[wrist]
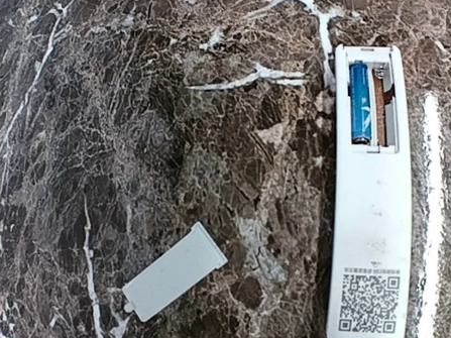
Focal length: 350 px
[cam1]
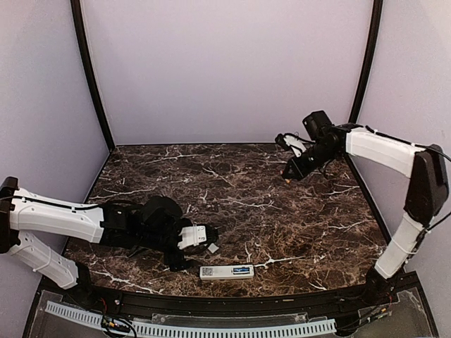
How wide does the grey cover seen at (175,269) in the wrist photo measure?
23 mm
